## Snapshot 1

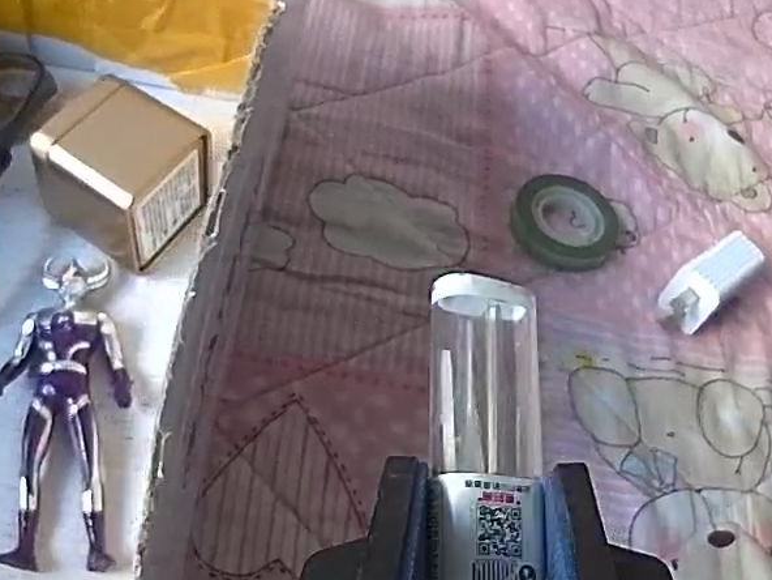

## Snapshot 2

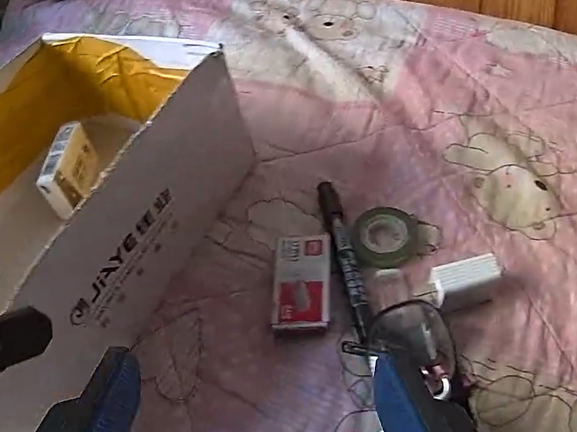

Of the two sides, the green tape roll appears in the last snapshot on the right.
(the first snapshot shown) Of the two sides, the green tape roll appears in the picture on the right.
